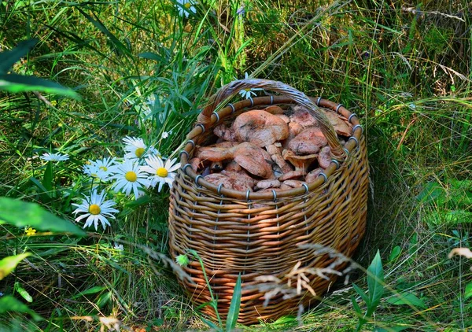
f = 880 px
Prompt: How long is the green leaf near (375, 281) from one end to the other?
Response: about 0.07 metres

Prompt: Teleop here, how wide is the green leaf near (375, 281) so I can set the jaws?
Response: about 0.02 metres

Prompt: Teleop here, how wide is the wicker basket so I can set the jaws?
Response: about 0.27 metres

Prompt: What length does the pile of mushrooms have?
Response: about 0.24 metres

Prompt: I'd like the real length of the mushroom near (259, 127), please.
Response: about 0.09 metres

